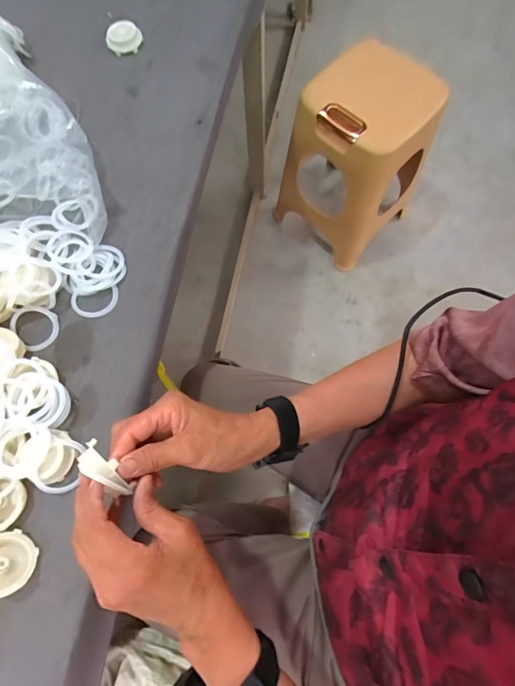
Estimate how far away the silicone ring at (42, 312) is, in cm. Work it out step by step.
Edges: (9, 328), (59, 328)
Physical span ~ 6.3 cm
Span in pixels = 59 - 9 = 50 px
Focal length ~ 370 px
Depth = focal length * physical span / span in pixels = 370 * 6.3 / 50 = 46.6 cm
